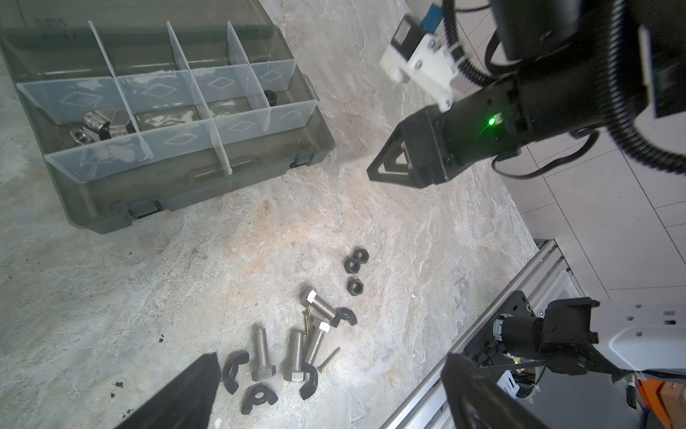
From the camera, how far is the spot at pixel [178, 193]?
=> 25.5 cm.
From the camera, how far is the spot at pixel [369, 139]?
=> 44.4 cm.
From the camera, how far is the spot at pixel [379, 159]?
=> 30.0 cm.
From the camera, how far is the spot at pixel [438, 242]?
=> 44.9 cm.
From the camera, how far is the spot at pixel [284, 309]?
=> 31.3 cm.
